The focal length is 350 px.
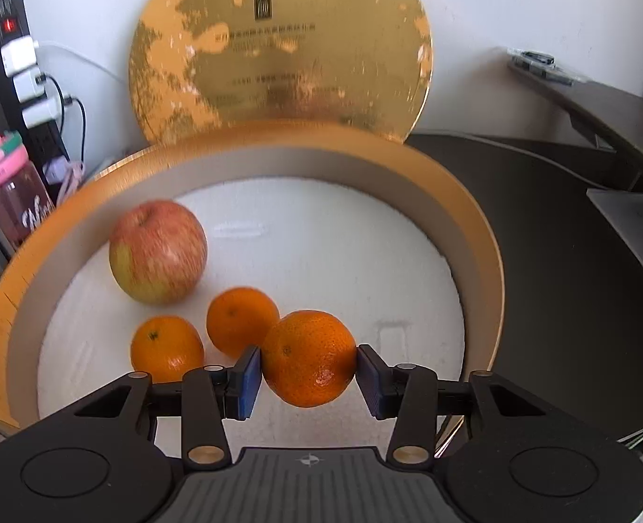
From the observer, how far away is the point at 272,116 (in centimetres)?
35.2

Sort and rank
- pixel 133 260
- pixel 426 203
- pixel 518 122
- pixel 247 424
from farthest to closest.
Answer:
pixel 518 122
pixel 426 203
pixel 133 260
pixel 247 424

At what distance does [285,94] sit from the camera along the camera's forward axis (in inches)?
13.45

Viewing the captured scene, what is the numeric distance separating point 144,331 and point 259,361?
0.10 meters

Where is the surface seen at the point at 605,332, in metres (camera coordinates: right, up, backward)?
(0.237, -0.057, -0.215)

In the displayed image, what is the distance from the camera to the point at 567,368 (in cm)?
19.9

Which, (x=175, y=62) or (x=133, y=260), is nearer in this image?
(x=133, y=260)

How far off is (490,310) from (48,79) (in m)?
0.56

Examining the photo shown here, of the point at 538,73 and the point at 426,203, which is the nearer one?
the point at 426,203

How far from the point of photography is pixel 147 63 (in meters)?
0.33

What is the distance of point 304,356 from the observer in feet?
0.40

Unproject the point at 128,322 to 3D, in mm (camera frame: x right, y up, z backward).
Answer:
(-150, -47, -239)

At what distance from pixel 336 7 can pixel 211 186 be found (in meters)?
0.24

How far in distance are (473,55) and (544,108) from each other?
6.04 inches

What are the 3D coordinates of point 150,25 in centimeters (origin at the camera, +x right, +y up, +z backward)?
(-20.3, 28.7, -31.3)

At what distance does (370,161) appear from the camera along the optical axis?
1.015ft

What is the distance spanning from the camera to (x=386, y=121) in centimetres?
34.3

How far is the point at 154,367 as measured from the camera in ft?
0.58

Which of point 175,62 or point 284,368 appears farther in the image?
point 175,62

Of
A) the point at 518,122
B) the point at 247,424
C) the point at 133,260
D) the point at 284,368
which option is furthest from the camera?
the point at 518,122

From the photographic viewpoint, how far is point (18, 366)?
0.584 feet

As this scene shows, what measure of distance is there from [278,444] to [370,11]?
15.35 inches

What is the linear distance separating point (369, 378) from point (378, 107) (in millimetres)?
307
